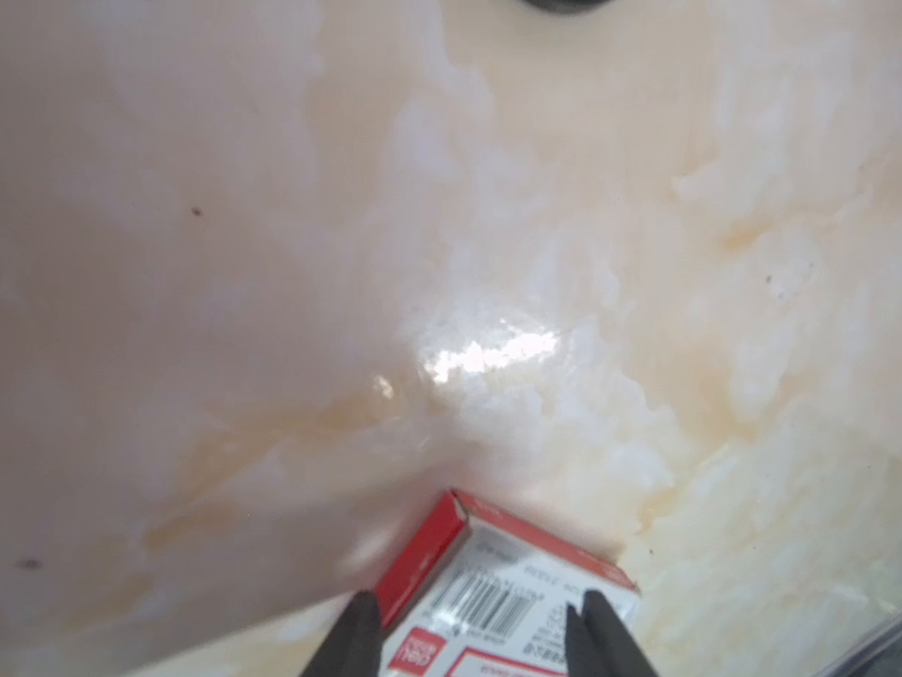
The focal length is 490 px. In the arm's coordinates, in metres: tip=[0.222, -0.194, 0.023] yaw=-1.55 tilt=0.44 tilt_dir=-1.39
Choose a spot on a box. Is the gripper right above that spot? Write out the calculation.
Box: at (539, 546)
Where the gripper would land: (452, 587)
Offset right in the picture ≈ 0.021 m
Offset up in the picture ≈ 0.002 m
Picture right, in the arm's axes = (cos(yaw), sin(yaw)) = (cos(-1.55), sin(-1.55)) = (0.021, -1.000)
Picture up, in the arm's axes = (-sin(yaw), cos(yaw)) = (1.000, 0.021)
Move = offset right × picture right + offset up × picture up = 0.021 × (0.021, -1.000) + 0.002 × (1.000, 0.021) = (0.002, -0.021) m
New position = tip + move = (0.222, -0.194) + (0.002, -0.021) = (0.224, -0.215) m
Length of the move = √(0.002² + (-0.021)²) = 0.021 m
Lined up (within 0.02 m)? 0.021 ≥ 0.02, so no
